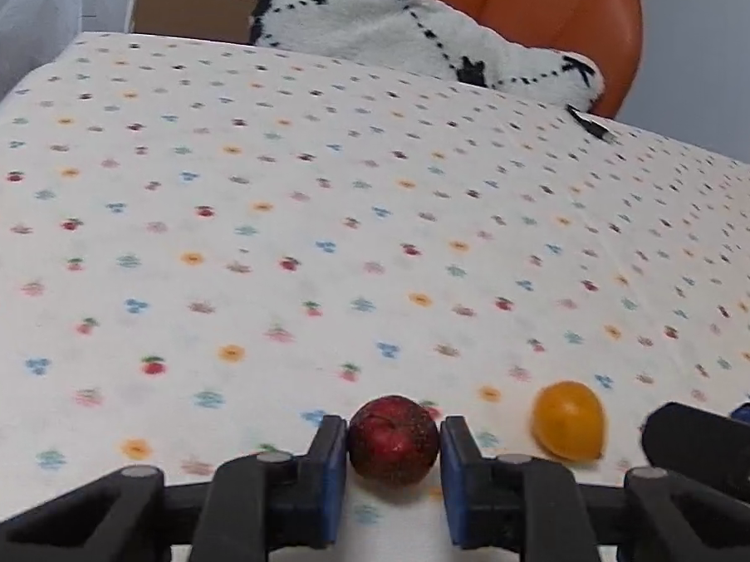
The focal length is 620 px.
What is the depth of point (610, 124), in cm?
50.2
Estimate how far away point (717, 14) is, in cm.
130.0
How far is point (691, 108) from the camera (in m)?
1.401
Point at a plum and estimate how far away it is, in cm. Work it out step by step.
Pixel: (393, 438)
Endpoints: (393, 395), (393, 488)
Apparent size = 488 - 395 = 93 px
Real size ~ 2.5 cm
Depth = focal length * real size / apparent size = 620 * 2.5 / 93 = 16.7 cm
